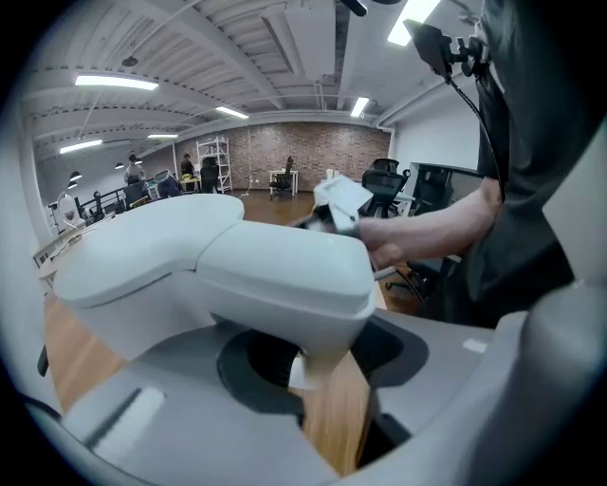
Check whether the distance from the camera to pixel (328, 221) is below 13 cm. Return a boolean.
False

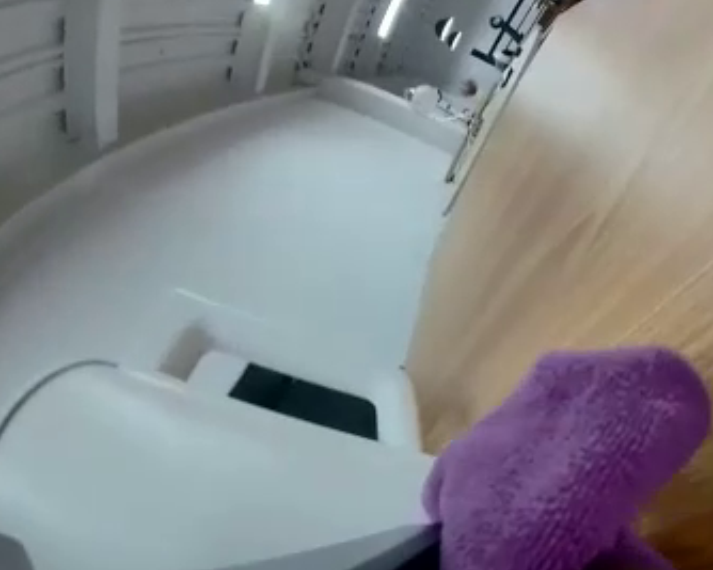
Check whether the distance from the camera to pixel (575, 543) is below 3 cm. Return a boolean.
False

